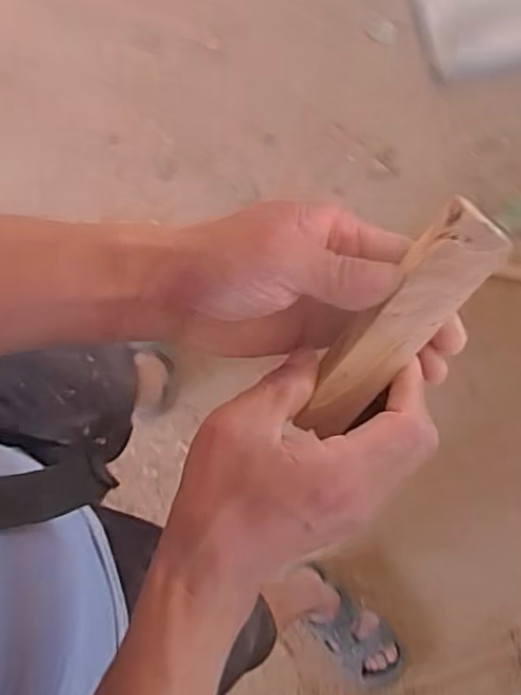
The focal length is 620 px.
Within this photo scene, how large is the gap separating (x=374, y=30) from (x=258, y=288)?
121.9 centimetres

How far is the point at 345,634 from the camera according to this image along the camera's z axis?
1201 millimetres

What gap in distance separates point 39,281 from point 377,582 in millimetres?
1165

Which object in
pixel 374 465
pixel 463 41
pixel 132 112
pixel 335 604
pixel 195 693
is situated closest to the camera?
pixel 374 465

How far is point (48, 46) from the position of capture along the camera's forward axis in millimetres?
1462

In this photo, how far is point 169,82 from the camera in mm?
1370

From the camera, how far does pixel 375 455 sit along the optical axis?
28.0 centimetres

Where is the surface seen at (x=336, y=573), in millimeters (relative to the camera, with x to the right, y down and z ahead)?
(168, 468, 1336)

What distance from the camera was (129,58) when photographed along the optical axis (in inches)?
55.26

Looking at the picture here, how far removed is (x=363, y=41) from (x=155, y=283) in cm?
119.5

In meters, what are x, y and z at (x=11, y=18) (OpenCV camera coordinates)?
(-0.548, -0.748, 1.491)

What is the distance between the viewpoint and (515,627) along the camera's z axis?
1182mm

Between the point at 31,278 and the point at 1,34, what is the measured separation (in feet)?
4.71

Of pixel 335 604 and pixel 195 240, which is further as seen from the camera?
pixel 335 604

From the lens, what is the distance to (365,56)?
128.5 cm

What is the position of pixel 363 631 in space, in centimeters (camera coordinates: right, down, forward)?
(20.1, 52.8, 119.5)

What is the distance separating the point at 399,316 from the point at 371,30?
1211mm

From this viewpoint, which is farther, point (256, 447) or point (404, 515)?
point (404, 515)

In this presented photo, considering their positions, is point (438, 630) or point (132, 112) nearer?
point (438, 630)

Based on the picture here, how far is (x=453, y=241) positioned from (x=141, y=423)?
1140 mm

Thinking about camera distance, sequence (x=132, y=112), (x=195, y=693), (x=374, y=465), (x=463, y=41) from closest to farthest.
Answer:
(x=374, y=465), (x=195, y=693), (x=463, y=41), (x=132, y=112)

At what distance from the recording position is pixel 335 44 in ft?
4.27

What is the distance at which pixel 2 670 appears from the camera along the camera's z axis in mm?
345
